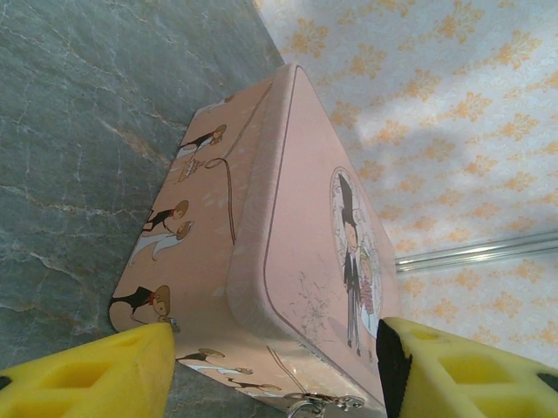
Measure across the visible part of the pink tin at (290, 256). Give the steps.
Real size ≈ 18.7 cm
Edges: (233, 388), (341, 144)
Apparent size = √((341 − 233)² + (388 − 144)²) = 267 px
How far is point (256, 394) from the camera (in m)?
0.223
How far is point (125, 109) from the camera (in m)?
0.196
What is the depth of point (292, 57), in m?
0.499
